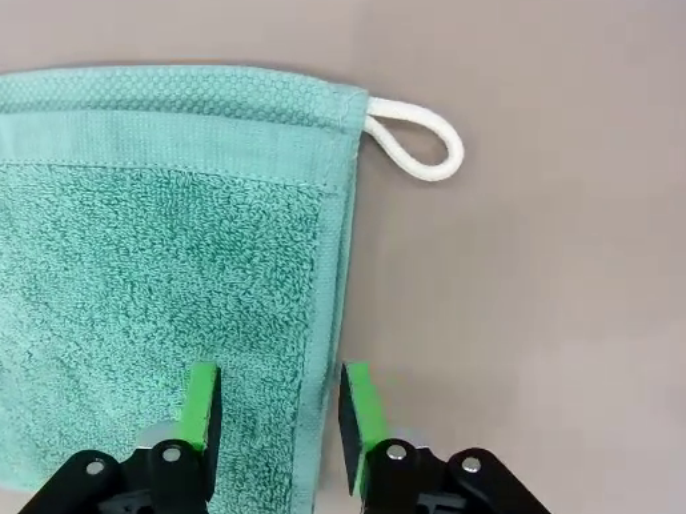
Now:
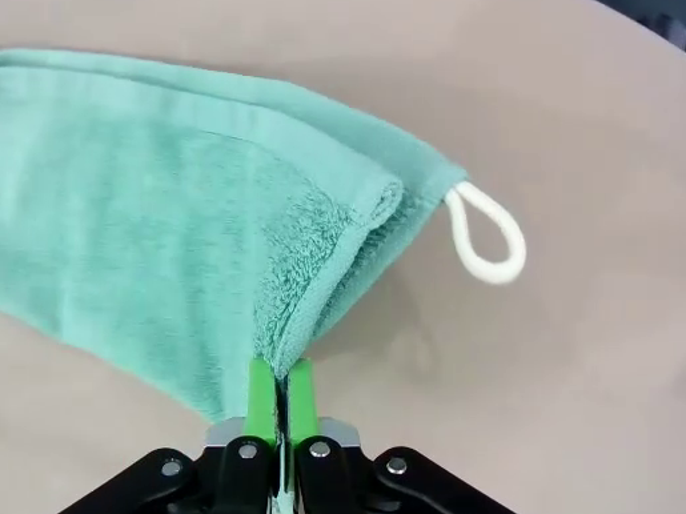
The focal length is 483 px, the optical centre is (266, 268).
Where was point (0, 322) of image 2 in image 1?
out of view
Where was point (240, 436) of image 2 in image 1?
on the gripper
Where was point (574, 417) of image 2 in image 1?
[642, 455]
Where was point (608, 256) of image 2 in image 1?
[679, 234]
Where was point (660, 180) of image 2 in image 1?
out of view
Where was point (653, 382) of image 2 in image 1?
out of view
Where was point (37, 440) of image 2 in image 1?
out of view
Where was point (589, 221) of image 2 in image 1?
[649, 187]
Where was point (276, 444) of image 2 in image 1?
on the gripper
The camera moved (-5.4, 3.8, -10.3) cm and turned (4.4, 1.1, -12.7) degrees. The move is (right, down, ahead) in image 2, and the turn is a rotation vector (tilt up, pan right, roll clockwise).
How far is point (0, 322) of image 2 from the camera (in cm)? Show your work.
In image 1: out of view, so can't triangulate
Estimated depth ~ 31.8 cm
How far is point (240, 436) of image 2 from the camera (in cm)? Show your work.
In image 1: it moves with the camera, so can't triangulate
Estimated depth ~ 11.5 cm
